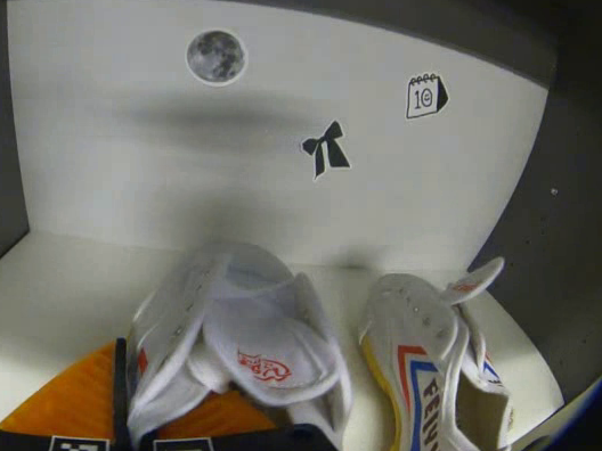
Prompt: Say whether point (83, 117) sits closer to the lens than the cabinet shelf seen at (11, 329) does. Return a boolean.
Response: false

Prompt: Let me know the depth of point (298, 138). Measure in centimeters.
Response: I'd estimate 25.1 centimeters.

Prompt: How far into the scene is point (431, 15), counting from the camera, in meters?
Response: Estimated at 0.204 meters.

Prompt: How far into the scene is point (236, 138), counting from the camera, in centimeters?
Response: I'd estimate 24.3 centimeters.

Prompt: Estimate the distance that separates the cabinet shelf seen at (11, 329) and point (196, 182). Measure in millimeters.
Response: Estimated: 180 millimeters.

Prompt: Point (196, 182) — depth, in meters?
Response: Maybe 0.264 meters.

